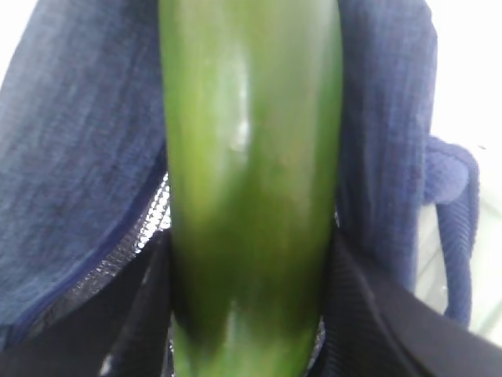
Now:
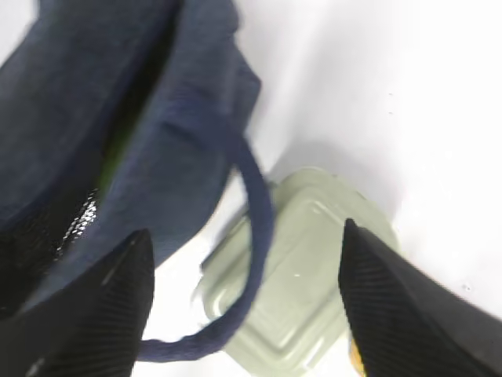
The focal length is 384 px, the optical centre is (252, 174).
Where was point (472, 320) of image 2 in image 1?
on the gripper
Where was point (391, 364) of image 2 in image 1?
on the gripper
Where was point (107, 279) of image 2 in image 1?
on the gripper
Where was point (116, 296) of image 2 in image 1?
on the gripper
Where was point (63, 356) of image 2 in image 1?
on the gripper
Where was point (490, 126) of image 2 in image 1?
out of view
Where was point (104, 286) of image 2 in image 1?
on the gripper
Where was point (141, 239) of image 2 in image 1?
on the gripper
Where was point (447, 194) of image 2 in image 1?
out of view
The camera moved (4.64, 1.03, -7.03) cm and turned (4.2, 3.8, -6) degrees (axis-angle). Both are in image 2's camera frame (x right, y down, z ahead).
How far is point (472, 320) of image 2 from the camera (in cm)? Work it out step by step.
Same point in image 1: it moves with the camera, so can't triangulate
Depth ≈ 7.2 cm
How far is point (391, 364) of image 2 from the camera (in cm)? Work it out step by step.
Same point in image 1: it moves with the camera, so can't triangulate
Depth ≈ 8.7 cm
